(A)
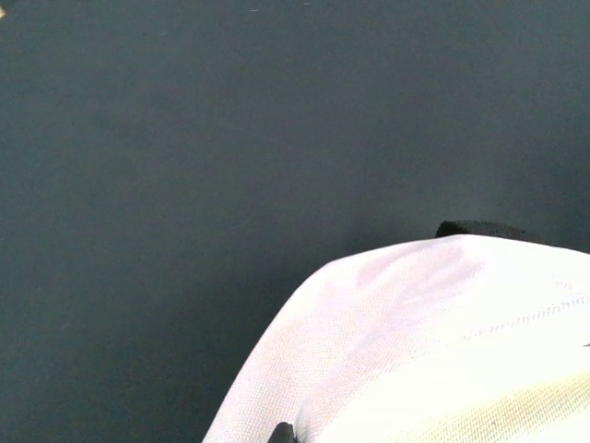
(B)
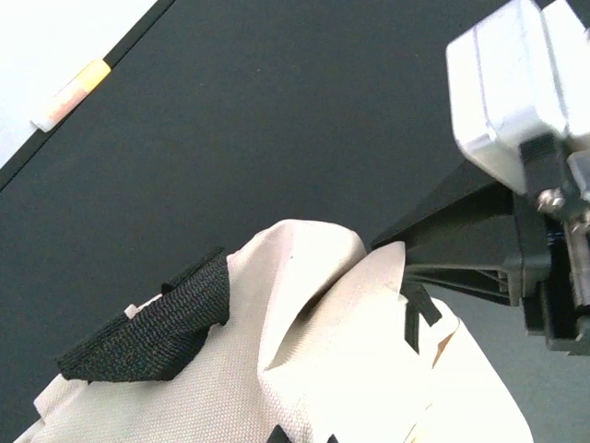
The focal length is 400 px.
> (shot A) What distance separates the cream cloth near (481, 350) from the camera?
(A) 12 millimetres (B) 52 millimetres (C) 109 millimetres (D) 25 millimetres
(C)
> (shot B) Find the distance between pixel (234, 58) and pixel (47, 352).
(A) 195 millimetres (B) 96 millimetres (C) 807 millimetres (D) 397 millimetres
(D)
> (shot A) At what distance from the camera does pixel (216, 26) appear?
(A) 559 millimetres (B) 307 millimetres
(B)
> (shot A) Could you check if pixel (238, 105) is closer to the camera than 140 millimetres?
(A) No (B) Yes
(A)
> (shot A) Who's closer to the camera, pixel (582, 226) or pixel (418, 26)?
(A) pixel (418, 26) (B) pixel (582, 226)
(B)
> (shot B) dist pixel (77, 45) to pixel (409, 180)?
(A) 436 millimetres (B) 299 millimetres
(A)
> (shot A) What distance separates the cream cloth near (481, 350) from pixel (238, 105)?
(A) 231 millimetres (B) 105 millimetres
(A)
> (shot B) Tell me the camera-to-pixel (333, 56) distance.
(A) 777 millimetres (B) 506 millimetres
(B)
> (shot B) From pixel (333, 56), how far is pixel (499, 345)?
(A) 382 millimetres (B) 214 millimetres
(A)
